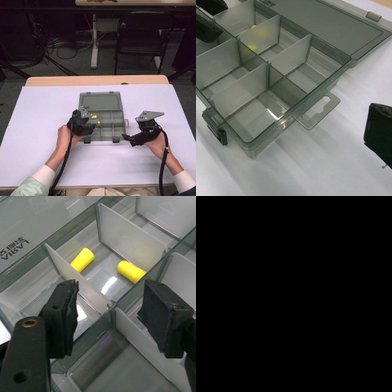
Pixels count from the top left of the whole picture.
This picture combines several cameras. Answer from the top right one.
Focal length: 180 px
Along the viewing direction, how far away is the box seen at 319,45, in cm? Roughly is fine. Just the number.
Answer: 19
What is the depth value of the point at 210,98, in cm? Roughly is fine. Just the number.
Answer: 13
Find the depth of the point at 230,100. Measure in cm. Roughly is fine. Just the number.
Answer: 15
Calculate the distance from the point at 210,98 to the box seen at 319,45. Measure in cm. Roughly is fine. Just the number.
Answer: 12
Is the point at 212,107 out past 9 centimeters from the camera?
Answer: yes
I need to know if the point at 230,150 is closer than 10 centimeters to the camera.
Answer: no
